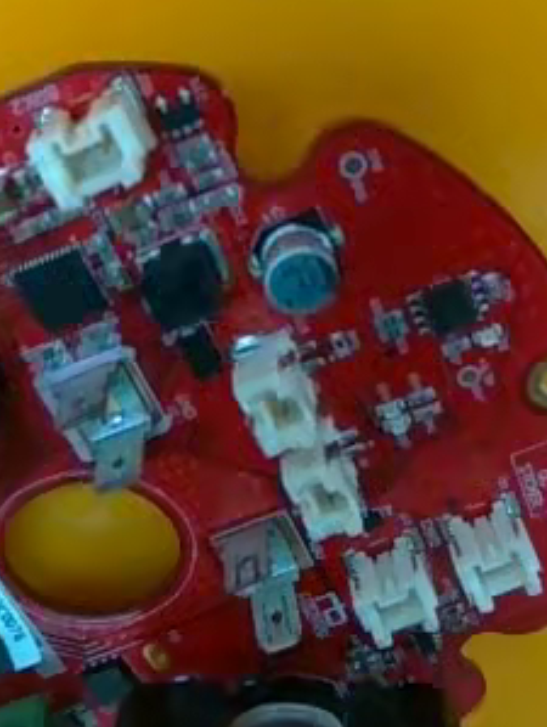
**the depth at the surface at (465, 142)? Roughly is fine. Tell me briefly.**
I'd say 10 cm.

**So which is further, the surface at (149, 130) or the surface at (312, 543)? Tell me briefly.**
The farther one is the surface at (312, 543).

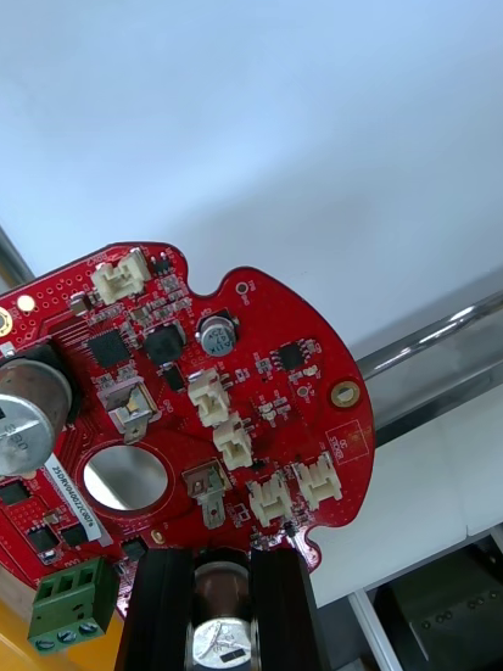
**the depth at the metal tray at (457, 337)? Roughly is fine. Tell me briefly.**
I'd say 22 cm.

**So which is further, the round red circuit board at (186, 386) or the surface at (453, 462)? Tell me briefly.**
The farther one is the surface at (453, 462).

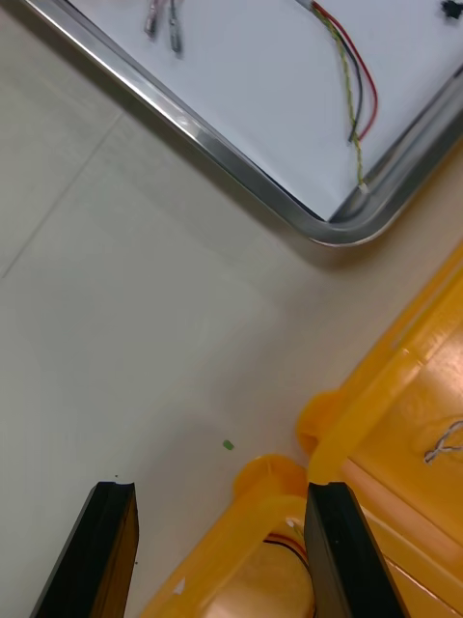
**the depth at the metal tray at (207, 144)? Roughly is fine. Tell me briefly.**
I'd say 24 cm.

